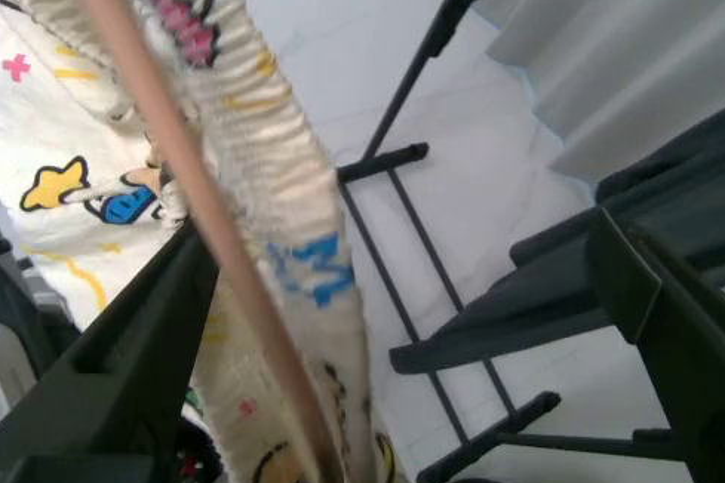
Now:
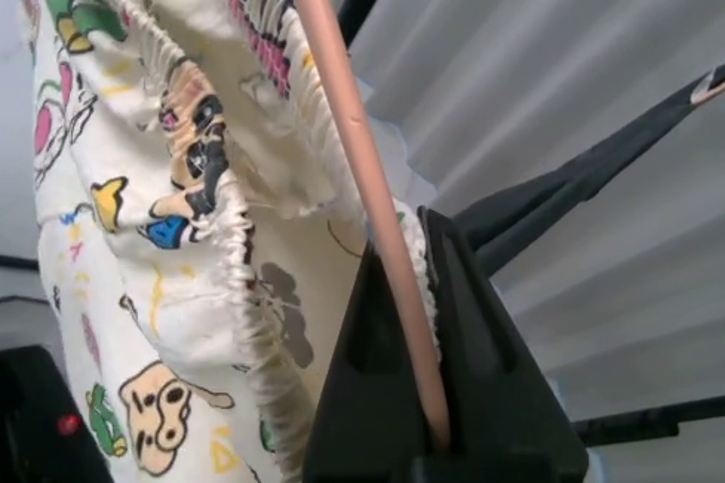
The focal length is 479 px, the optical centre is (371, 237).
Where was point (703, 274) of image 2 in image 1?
out of view
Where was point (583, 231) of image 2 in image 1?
out of view
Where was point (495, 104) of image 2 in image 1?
[649, 43]
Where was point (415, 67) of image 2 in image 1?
[551, 1]
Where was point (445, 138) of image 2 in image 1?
[581, 84]
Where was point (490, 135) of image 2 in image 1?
[637, 80]
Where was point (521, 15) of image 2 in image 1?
out of view
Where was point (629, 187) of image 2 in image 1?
out of view
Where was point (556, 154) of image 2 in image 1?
out of view
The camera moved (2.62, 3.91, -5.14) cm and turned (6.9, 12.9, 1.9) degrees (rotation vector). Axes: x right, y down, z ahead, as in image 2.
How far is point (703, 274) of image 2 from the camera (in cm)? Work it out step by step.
In image 1: out of view, so can't triangulate
Estimated depth ≈ 102.5 cm
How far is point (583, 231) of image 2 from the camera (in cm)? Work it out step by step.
In image 1: out of view, so can't triangulate
Estimated depth ≈ 125.3 cm
